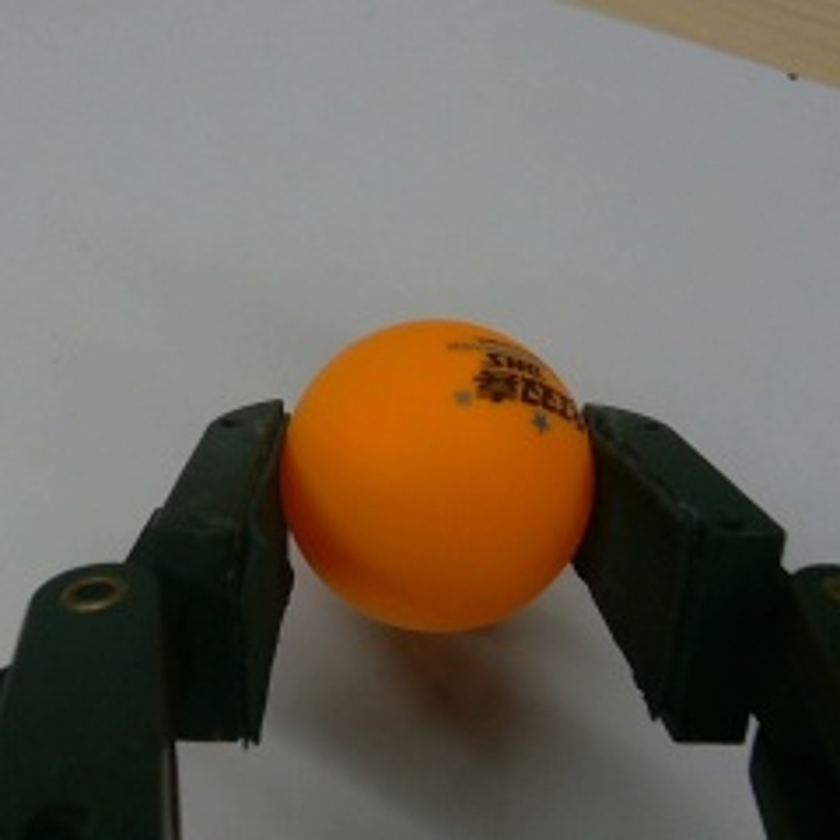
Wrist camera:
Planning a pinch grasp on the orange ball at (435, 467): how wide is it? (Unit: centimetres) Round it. 4 cm.
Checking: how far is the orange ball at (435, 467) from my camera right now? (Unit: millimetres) 80 mm.
